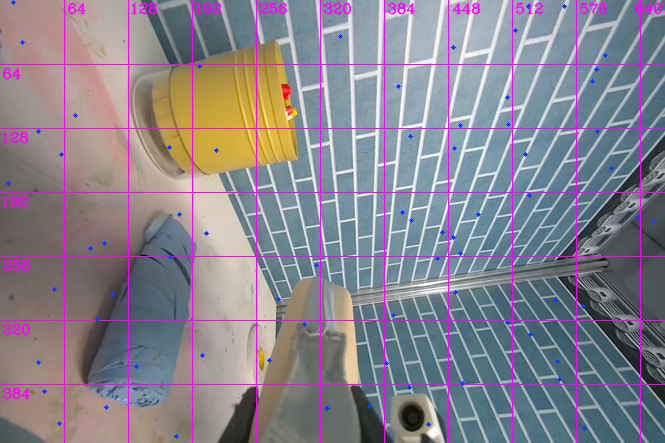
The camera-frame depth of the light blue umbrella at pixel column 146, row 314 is 19.9 cm.
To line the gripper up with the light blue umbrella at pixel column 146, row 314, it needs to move 11.8 cm to the left.
